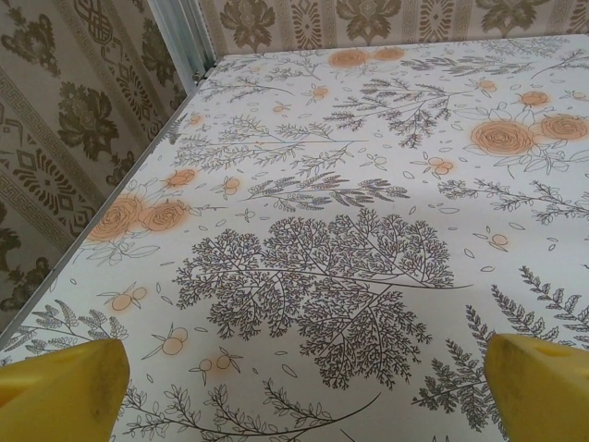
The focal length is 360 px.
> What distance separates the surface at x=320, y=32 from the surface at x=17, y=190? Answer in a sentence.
The straight-line distance between the surface at x=320, y=32 and the surface at x=17, y=190 is 344 mm.
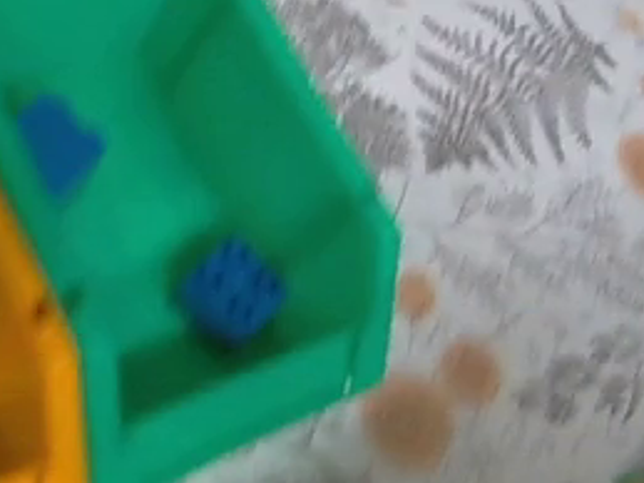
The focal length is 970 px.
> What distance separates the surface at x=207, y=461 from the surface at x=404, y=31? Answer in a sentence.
The straight-line distance between the surface at x=207, y=461 and the surface at x=404, y=31 is 256 mm.
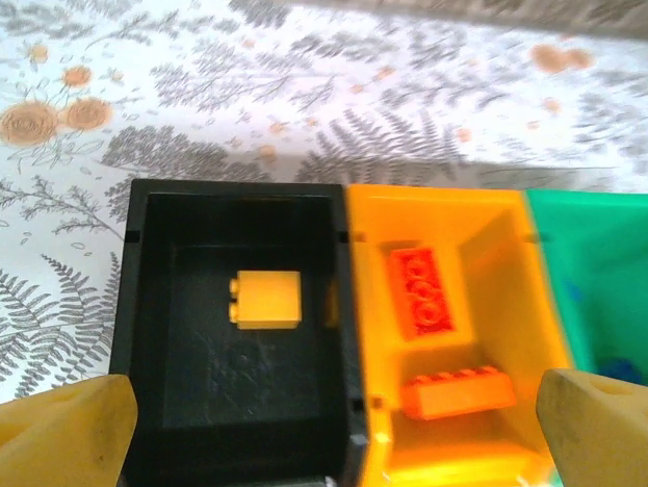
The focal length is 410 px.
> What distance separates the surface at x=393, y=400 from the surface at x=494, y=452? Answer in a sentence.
The straight-line distance between the surface at x=393, y=400 and the surface at x=494, y=452 is 67 mm.
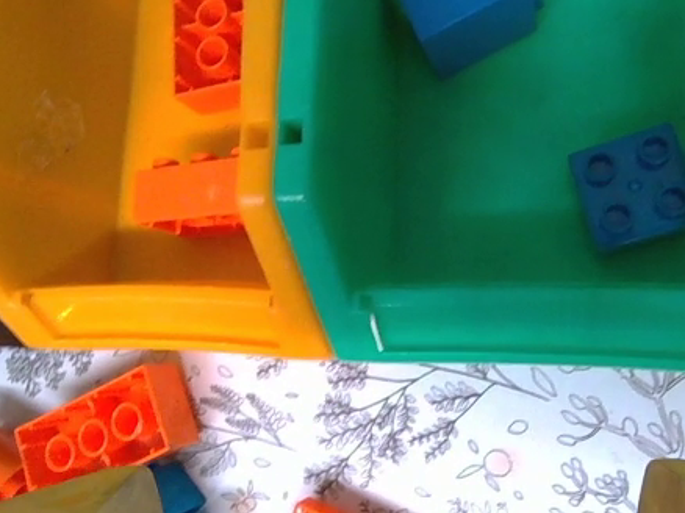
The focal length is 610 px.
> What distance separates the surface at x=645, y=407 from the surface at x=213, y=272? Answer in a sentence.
The straight-line distance between the surface at x=645, y=407 and the surface at x=213, y=272 is 161 mm.
